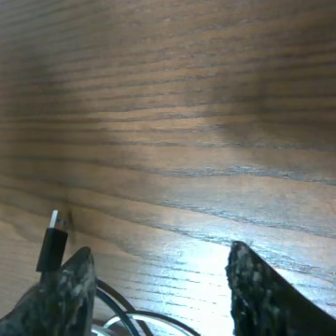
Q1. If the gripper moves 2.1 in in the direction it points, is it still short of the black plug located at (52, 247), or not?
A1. Yes.

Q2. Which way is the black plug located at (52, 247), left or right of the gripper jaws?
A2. Should be left.

